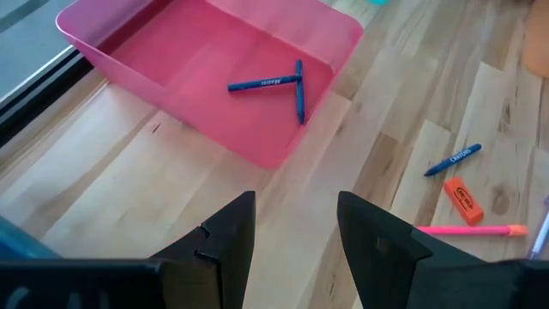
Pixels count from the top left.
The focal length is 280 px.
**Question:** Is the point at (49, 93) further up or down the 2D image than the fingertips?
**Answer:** Up

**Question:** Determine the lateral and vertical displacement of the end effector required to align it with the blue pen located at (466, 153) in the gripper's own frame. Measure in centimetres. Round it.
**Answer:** Right: 21cm; down: 5cm

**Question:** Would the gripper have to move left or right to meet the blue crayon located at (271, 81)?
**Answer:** Left

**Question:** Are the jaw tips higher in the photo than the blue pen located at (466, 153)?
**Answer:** No

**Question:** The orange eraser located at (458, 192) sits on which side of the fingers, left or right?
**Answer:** Right

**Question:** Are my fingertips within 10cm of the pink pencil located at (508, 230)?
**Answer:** No

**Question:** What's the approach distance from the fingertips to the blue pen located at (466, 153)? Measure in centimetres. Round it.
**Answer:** 21cm

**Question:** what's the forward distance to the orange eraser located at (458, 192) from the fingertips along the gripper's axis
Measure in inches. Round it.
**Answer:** 7in

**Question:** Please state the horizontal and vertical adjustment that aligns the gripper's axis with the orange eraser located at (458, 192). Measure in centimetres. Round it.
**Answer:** Right: 19cm; down: 8cm

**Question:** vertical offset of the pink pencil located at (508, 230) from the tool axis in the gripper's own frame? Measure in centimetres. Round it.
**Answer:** Down: 12cm

